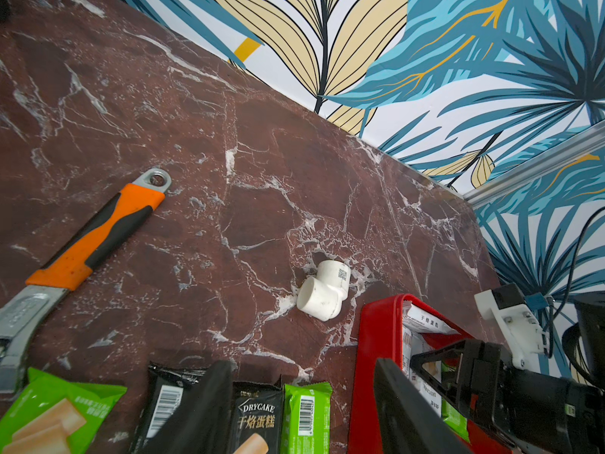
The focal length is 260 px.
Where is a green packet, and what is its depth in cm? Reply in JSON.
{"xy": [306, 428], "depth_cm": 21.4}
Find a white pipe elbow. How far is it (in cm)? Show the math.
Pixel: (324, 290)
Edges: (312, 315), (338, 261)
Apparent size = sqrt((338 - 312)**2 + (315 - 261)**2) = 60 px
Real size ~ 6.1 cm
Depth = focal length * real size / apparent size = 260 * 6.1 / 60 = 26.4 cm
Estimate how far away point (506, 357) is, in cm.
24.5
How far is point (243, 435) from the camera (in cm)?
18.6
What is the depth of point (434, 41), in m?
0.383
